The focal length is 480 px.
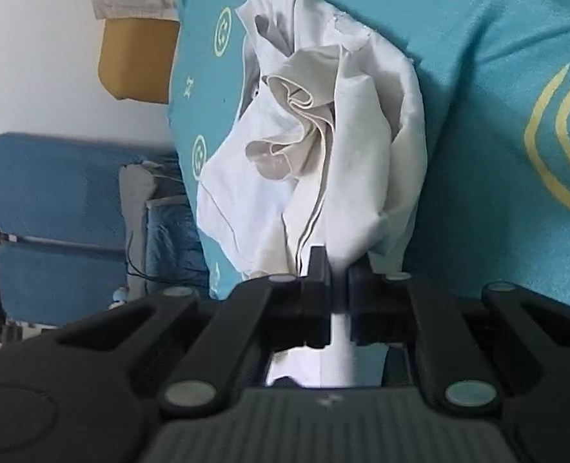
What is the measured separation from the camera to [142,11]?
3.273ft

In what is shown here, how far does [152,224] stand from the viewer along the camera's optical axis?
114.6cm

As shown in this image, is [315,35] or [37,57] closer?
[315,35]

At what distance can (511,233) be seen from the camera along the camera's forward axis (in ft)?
0.664

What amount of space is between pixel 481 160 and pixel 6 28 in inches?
52.32

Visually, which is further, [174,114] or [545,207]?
[174,114]

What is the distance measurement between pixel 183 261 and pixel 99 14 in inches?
25.89

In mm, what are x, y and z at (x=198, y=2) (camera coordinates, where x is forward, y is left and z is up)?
(818, 172, 422)

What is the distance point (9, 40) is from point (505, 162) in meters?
1.348

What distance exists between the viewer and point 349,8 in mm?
352

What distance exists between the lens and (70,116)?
4.310 ft

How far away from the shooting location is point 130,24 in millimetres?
1045

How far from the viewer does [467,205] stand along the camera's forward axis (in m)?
0.229

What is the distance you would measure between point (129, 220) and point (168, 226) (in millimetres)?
302

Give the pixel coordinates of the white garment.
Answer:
(325,141)

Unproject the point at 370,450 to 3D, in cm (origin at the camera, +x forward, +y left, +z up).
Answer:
(5.2, -0.9, -2.6)

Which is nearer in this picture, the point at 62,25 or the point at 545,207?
the point at 545,207

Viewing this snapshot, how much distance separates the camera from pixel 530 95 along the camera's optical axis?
189mm
